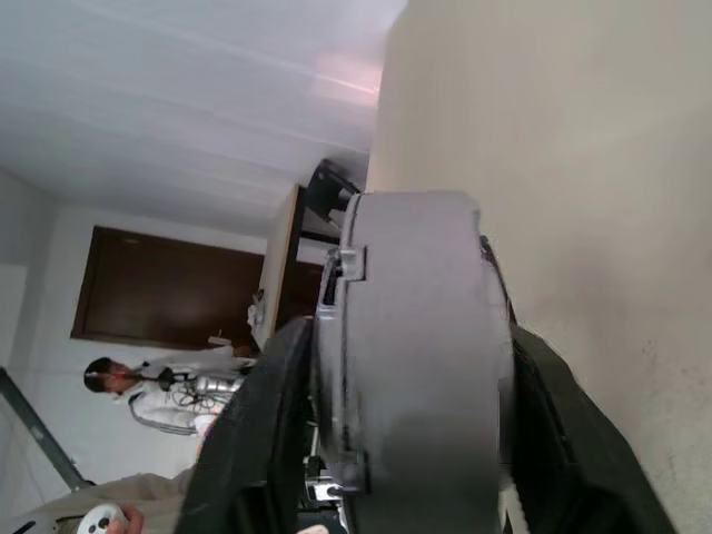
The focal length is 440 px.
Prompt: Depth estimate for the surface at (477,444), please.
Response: It's about 0.070 m away.

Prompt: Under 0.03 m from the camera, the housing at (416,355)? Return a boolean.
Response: false

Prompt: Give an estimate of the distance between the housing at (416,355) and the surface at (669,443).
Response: Estimated: 0.186 m.

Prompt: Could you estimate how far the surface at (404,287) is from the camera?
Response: 0.079 m or so.

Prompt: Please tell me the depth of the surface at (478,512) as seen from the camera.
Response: About 0.071 m from the camera.

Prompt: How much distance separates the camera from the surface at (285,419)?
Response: Depth: 0.069 m.

